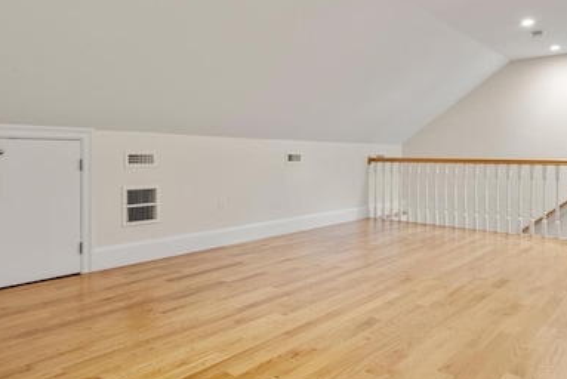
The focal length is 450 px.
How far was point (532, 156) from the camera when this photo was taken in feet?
21.5

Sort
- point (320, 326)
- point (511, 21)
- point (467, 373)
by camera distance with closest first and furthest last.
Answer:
1. point (467, 373)
2. point (320, 326)
3. point (511, 21)

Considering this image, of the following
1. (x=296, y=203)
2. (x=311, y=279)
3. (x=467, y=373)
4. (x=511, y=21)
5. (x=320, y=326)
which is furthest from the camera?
(x=296, y=203)

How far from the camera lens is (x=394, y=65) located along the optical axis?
204 inches

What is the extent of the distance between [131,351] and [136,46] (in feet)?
6.69

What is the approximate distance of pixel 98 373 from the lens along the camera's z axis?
7.17 ft

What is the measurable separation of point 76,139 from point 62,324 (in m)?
1.64

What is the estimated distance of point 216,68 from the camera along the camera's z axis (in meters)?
3.85

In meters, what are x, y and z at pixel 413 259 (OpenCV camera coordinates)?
(1.22, 0.65, 4.19)

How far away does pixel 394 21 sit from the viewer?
4369 millimetres

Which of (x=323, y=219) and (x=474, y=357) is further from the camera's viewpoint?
(x=323, y=219)

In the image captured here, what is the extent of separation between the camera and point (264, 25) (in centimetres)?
363

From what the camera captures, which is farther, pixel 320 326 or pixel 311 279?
pixel 311 279

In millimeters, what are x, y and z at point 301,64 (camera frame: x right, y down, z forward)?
(182, -1217, 4321)

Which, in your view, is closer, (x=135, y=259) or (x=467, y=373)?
(x=467, y=373)

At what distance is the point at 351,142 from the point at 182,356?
4711mm

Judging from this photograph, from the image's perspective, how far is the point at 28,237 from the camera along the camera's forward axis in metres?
3.64

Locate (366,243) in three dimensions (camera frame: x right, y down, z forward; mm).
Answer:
(923, 584, 4967)

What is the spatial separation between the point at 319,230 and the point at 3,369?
399 cm

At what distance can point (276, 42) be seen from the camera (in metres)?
3.88

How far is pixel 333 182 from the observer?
20.6ft

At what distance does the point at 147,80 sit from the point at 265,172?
2063 mm

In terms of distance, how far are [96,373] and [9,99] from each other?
6.88 feet
